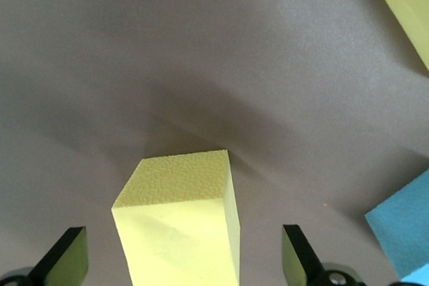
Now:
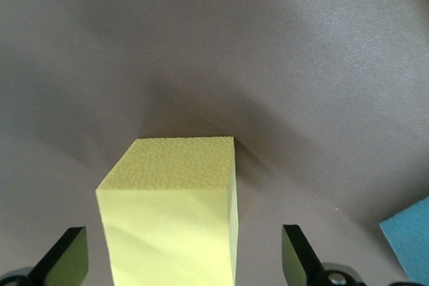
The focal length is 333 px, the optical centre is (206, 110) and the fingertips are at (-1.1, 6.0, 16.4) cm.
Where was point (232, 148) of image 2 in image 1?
[226, 160]
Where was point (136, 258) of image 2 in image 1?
[151, 264]
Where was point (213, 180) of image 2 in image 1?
[210, 190]
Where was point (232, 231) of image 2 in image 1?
[231, 234]
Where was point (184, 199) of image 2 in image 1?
[187, 209]
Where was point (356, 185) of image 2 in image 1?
[340, 182]
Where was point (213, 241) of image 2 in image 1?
[215, 243]
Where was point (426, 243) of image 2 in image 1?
[403, 228]
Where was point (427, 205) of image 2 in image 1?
[403, 194]
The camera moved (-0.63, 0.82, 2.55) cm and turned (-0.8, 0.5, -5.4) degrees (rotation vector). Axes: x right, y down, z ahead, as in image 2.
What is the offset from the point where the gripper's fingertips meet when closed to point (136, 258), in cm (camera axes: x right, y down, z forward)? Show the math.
Match in image 1: (151, 264)
Lens distortion: small
Corrected for the turn = (151, 264) rotated by (0.8, -0.5, 5.4) degrees = (134, 253)
Parallax in y = 253 - 258 = -5 px, too small to triangulate
Depth by eye ~ 16.0 cm
Right of the camera = (x - centre x) * depth / focal length = (136 - 206) * 16.0 / 333 = -3.4 cm
Down from the camera = (y - centre y) * depth / focal length = (258 - 110) * 16.0 / 333 = 7.1 cm
Offset = (right, down, depth) - fingertips = (-3.4, 7.1, 16.0) - (-1.1, 6.0, 16.4) = (-2.3, 1.1, -0.4) cm
Would the fingertips close on that exact spot? maybe
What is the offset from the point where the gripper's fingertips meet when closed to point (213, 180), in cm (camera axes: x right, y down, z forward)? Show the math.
Match in image 1: (210, 190)
Lens distortion: small
Corrected for the turn = (210, 190) rotated by (0.8, -0.5, 5.4) degrees = (200, 185)
Parallax in x = 200 - 213 = -13 px
Pixels from centre = 200 - 206 = -6 px
Depth = (focal length * move right - pixels from centre * move ahead) / parallax = (333 * (-0.63) - (-6) * 2.55) / (-13) = (-209.79 - (-15.3)) / (-13) = -194.49 / (-13) = 15.0 cm
Right of the camera = (x - centre x) * depth / focal length = (213 - 206) * 15.0 / 333 = 0.3 cm
Down from the camera = (y - centre y) * depth / focal length = (180 - 110) * 15.0 / 333 = 3.2 cm
Offset = (right, down, depth) - fingertips = (0.3, 3.2, 15.0) - (-1.1, 6.0, 16.4) = (1.4, -2.8, -1.4) cm
Would the fingertips close on that exact spot? no
